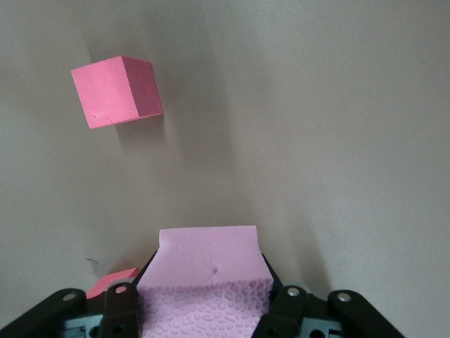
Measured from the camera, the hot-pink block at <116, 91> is 26.4 cm away.
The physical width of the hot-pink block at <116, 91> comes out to 8.1 cm.
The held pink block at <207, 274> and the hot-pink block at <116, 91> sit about 21.1 cm from each other.
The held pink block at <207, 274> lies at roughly 12.7 cm from the camera.
